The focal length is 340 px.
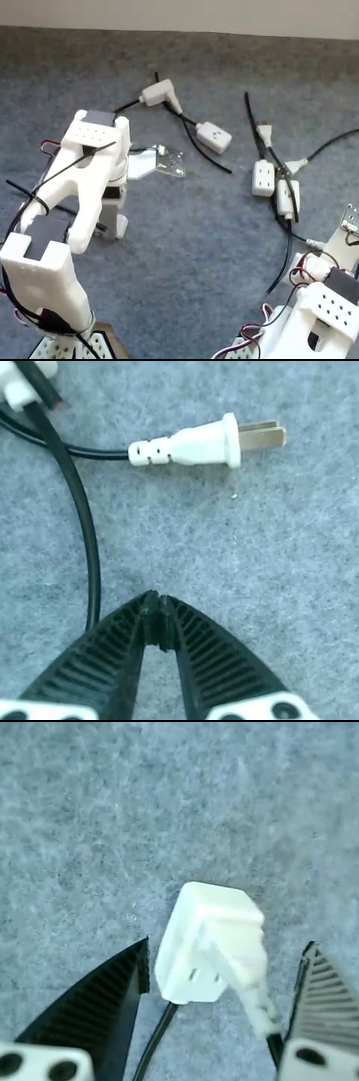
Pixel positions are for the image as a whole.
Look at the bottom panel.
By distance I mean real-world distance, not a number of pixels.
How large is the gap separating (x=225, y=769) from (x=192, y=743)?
16 millimetres

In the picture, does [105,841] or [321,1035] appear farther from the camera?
[105,841]

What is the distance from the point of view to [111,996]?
99 millimetres

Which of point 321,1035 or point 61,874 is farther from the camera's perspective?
point 61,874

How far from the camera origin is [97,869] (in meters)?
0.137

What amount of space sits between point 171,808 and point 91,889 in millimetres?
47

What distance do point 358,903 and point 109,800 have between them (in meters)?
0.125

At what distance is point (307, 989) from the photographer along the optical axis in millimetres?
98

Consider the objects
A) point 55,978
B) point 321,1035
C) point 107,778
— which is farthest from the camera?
point 55,978

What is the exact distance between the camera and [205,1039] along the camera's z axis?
0.194 meters

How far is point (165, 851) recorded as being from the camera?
0.142 m

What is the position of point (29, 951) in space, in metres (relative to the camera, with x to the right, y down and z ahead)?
(-0.065, 0.022, 0.146)

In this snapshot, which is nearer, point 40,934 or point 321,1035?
point 321,1035

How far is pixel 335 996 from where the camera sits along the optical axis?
94 mm

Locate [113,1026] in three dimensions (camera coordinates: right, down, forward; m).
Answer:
(-0.018, 0.033, 0.089)

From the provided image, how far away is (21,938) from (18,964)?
0.51 inches

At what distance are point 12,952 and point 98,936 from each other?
3.7cm

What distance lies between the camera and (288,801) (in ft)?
0.460

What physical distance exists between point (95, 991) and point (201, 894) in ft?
0.182

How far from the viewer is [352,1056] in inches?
2.92

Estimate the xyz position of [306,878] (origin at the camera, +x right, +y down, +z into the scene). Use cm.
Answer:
(5.8, -1.0, 15.7)

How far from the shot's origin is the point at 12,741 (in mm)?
112

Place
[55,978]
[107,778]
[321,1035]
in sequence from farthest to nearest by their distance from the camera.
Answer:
[55,978] → [107,778] → [321,1035]
